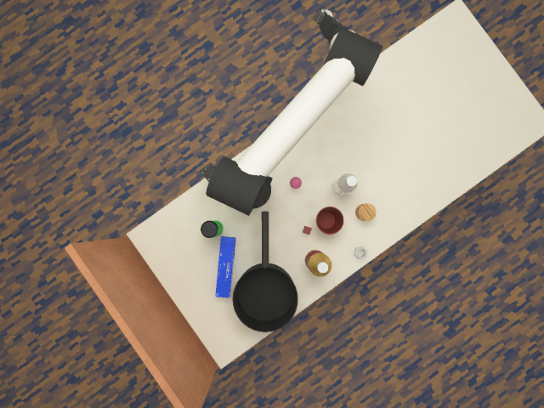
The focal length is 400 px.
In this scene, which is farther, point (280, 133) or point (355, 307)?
point (355, 307)

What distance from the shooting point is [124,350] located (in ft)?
6.976

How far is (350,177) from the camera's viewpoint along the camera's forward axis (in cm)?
115.8

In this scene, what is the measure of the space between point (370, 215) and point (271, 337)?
44.21 inches

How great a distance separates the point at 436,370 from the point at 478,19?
6.301 feet

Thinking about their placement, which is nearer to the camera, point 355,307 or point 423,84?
point 423,84

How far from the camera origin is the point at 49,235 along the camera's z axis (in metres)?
2.151

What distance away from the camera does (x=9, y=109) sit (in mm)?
2177

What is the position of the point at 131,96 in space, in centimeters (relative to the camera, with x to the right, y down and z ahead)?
(-76.9, -58.8, 217.9)

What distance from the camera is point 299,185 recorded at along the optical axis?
1.309 m

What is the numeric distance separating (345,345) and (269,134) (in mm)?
1597

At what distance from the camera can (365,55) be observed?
2.904 feet

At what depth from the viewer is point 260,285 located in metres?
1.324

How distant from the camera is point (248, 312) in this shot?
1.321 m

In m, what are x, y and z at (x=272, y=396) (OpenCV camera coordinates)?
(0.002, 1.022, 2.116)

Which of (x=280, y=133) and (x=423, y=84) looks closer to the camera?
(x=280, y=133)

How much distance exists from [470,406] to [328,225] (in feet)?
5.041
